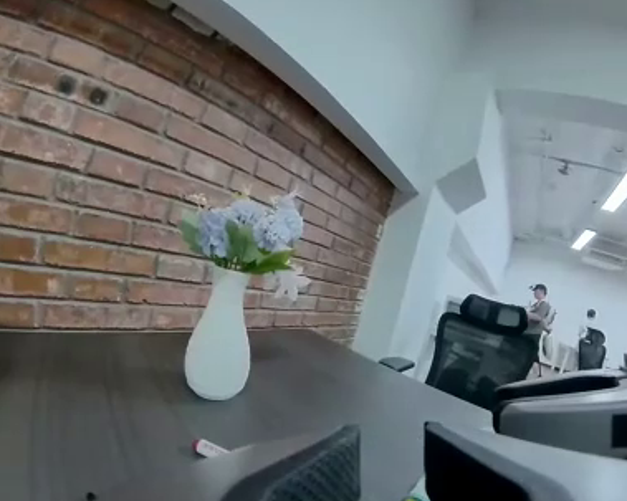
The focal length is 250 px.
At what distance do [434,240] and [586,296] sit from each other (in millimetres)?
4433

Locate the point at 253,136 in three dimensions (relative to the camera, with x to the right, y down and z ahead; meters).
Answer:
(-0.163, -0.299, 0.679)

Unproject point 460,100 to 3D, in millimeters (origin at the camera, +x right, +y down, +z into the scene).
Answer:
(645, -773, 1030)

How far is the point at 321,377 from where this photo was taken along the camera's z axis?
511 millimetres

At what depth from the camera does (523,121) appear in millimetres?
2046

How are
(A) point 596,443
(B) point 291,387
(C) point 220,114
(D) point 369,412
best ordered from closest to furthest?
(A) point 596,443 < (D) point 369,412 < (B) point 291,387 < (C) point 220,114

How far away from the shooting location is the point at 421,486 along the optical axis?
0.188 metres

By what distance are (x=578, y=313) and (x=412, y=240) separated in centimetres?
452.0

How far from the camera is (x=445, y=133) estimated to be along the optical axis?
3.398 ft

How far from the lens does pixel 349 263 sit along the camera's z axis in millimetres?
1040

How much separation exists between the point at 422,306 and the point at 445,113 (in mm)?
979

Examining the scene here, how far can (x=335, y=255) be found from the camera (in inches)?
38.15

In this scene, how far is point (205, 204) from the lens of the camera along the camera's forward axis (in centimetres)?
62.7

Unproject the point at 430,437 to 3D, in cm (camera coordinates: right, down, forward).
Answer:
(4.1, 7.1, 7.0)

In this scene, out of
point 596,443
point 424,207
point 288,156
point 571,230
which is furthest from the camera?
point 571,230

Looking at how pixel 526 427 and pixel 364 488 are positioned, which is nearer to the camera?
pixel 526 427

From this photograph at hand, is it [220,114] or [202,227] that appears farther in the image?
[220,114]

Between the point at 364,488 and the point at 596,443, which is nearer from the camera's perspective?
the point at 596,443

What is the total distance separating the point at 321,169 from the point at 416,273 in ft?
1.987

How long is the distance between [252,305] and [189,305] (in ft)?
0.604

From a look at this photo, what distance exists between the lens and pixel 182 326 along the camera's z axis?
61.3cm

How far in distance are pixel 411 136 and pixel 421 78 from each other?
0.271 metres

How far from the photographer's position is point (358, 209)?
1.021 m
